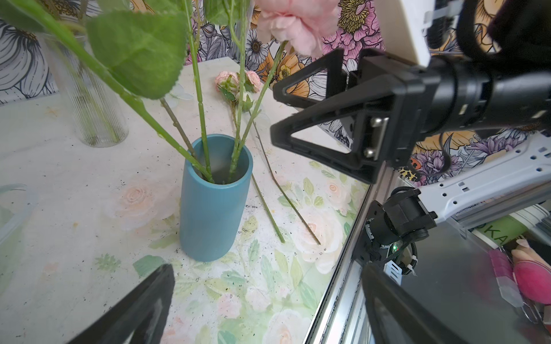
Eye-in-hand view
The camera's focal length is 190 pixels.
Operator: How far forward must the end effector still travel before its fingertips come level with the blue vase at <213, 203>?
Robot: 103 mm
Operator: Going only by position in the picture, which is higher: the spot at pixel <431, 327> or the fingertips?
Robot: The fingertips
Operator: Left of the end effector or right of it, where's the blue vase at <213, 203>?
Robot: Left
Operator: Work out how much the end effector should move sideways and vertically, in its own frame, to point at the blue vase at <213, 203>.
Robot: Left 59 mm / down 36 mm
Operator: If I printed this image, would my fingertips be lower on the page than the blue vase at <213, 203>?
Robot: Yes
